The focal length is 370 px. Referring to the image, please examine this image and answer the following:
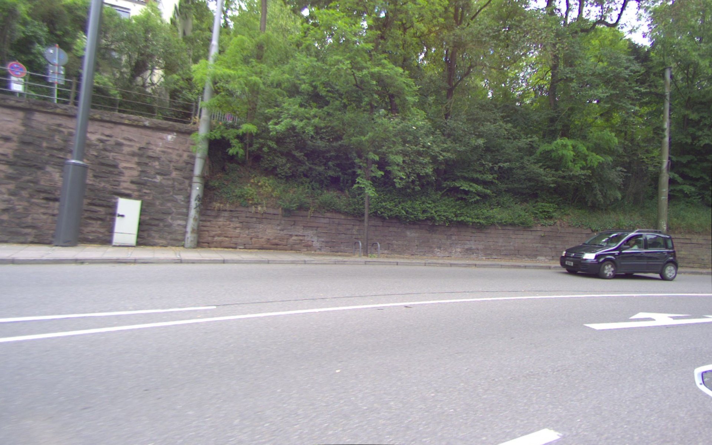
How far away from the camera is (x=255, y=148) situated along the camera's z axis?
14301mm

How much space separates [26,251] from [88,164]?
13.4ft

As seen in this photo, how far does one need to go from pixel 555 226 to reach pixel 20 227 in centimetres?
2021

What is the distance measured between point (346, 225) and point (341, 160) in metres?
2.86

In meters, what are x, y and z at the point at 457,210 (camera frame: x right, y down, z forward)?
(4.42, -0.63, 16.44)

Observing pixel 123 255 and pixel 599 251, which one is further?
pixel 599 251

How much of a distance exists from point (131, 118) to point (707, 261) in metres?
25.6

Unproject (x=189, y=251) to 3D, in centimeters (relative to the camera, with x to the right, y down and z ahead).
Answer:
(-453, 68, 977)

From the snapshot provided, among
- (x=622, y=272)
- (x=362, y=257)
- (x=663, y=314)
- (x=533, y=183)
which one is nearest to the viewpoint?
(x=663, y=314)

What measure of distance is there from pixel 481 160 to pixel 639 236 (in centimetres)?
635

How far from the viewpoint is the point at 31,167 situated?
412 inches

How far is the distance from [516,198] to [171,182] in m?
15.4

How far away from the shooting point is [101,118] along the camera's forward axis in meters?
11.5

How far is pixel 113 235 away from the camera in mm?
10980

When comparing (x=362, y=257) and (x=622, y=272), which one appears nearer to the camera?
(x=362, y=257)

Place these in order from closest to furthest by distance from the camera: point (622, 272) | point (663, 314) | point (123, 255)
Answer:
point (663, 314)
point (123, 255)
point (622, 272)

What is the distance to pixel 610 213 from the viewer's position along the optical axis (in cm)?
1823

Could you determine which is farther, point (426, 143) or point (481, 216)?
point (481, 216)

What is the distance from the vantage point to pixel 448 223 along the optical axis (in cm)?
1643

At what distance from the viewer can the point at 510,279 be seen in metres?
9.33

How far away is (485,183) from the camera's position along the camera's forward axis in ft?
57.1

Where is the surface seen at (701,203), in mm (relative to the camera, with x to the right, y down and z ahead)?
(18148, -1114, 19354)

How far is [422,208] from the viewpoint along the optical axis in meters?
16.1
